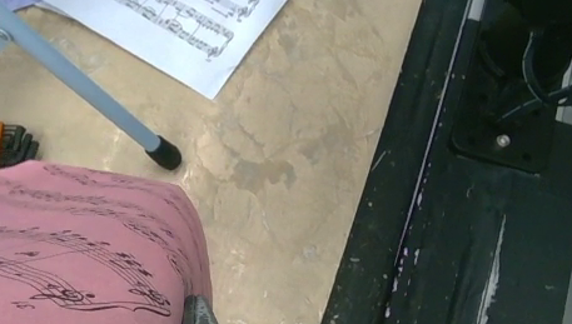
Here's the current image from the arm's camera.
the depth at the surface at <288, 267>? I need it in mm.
It's about 390 mm away.
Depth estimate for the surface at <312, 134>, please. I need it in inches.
17.3 in from the camera.
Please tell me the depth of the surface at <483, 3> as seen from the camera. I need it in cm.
About 50.8 cm from the camera.
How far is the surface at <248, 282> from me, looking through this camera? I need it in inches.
It's roughly 15.1 in from the lens.
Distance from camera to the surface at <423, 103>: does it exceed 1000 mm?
nope
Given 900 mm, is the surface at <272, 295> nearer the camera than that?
yep
